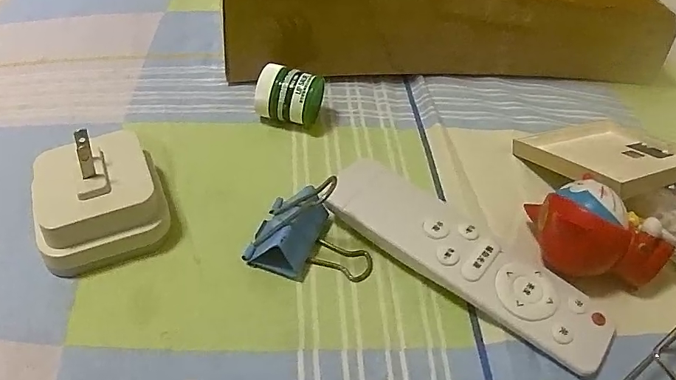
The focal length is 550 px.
Which side of the image, right or left, is farther from the red toy?

left

Pick the item nearer the photo's right edge: the red toy or the blue binder clip?

the red toy

If the arm slides the blue binder clip to the left in the image, does that move it away from or toward the white remote?

away from

